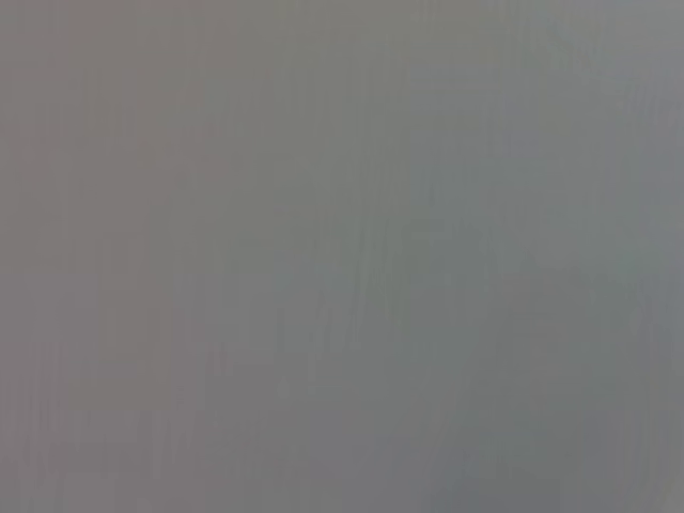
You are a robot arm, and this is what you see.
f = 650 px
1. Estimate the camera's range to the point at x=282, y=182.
approx. 28.0 centimeters
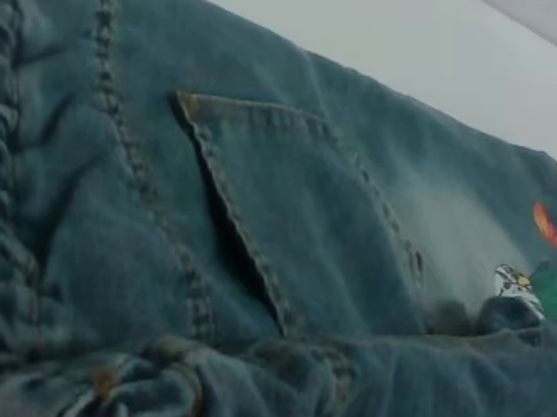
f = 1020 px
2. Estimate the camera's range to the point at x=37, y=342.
approx. 22.8 centimeters
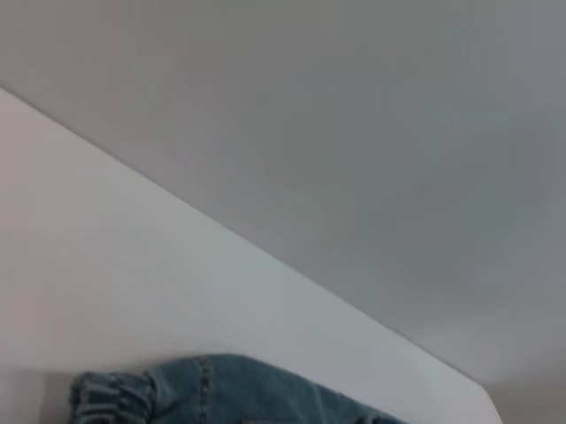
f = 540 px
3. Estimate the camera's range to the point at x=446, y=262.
approx. 57.3 centimeters
